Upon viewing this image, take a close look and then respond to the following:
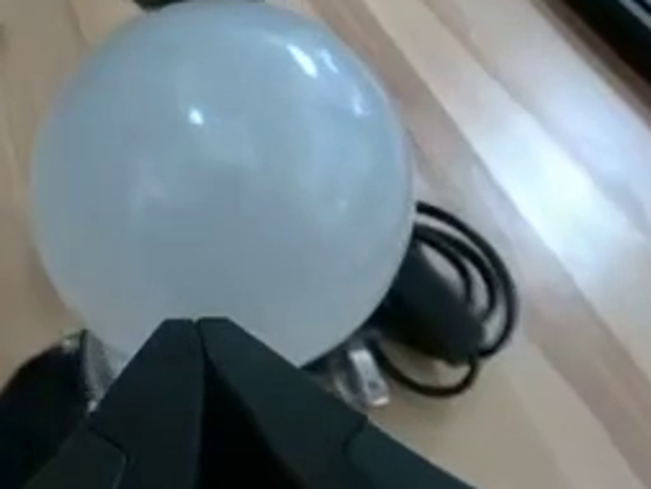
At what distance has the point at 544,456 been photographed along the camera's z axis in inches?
10.47

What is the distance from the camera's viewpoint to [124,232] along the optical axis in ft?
0.39

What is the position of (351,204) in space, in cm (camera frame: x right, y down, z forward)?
(0.3, -0.6, 12.6)

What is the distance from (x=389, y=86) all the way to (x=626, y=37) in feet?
0.39

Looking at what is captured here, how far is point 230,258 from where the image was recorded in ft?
0.39

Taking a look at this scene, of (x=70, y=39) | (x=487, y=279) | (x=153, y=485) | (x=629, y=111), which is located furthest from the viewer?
(x=629, y=111)

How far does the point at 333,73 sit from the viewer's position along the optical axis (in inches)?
5.14

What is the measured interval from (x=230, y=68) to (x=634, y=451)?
20.1cm

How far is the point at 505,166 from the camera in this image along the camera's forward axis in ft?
1.14

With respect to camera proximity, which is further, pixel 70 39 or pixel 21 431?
pixel 70 39

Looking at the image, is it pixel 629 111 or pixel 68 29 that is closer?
pixel 68 29

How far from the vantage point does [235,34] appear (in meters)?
0.13

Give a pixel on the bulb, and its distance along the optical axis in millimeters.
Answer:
[220,166], 119 millimeters

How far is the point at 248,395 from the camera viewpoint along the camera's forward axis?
0.274 ft

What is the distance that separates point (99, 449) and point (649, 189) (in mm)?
323

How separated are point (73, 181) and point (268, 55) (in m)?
0.04

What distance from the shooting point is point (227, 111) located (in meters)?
0.12

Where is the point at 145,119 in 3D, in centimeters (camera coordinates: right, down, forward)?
(-2.6, -1.8, 11.9)
